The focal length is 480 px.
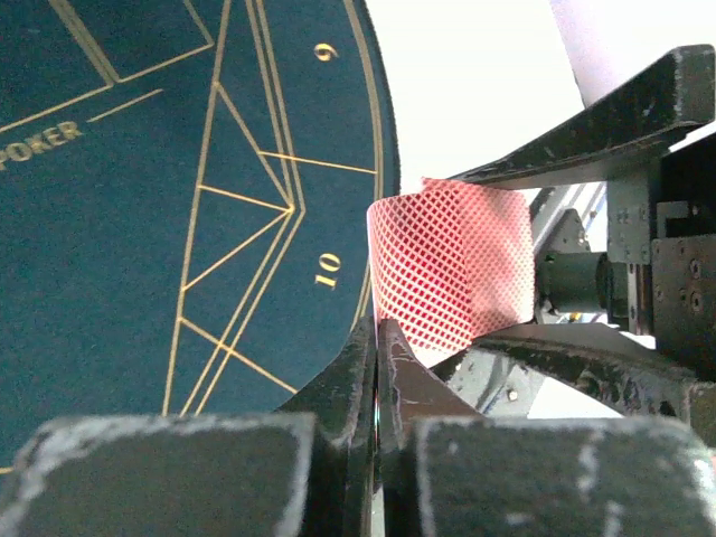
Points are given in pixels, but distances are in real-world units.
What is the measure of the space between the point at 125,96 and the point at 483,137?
0.317 meters

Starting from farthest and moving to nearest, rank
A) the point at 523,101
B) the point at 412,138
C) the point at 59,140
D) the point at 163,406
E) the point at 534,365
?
1. the point at 523,101
2. the point at 412,138
3. the point at 163,406
4. the point at 59,140
5. the point at 534,365

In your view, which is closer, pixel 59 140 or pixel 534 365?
pixel 534 365

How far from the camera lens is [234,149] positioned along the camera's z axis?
11.16 inches

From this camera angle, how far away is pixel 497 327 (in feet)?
0.661

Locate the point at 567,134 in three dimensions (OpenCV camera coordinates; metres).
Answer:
(0.074, -0.047, 0.165)

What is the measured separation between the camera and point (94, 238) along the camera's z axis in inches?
9.26

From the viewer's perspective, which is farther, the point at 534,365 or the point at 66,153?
the point at 66,153

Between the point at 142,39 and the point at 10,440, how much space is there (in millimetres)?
199

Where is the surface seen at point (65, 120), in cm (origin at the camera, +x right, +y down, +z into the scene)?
(-13.5, -6.9, 23.0)

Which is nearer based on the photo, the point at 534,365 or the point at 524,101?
the point at 534,365

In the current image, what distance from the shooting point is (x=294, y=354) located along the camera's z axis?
0.304 metres

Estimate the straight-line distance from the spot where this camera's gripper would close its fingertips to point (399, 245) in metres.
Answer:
0.038

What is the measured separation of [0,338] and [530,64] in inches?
20.69

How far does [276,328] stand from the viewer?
0.975 ft

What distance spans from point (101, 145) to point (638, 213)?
242 mm

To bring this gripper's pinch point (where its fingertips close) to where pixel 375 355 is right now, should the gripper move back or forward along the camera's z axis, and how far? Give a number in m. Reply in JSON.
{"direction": "back", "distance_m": 0.038}

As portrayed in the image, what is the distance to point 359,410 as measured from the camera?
0.080 m

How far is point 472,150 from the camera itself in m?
0.442

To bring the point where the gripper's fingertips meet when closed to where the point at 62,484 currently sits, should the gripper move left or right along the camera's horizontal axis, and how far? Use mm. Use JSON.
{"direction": "left", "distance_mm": 26}

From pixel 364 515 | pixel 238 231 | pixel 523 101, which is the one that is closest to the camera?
pixel 364 515

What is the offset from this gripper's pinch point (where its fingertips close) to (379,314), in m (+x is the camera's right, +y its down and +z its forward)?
(0.002, -0.001, 0.025)

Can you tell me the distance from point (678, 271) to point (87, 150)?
0.831ft

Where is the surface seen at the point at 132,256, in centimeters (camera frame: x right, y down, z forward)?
(-11.2, -0.6, 24.6)

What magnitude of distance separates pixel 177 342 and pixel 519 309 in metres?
0.175

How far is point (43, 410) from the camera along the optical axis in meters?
0.220

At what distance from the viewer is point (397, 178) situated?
36.6 cm
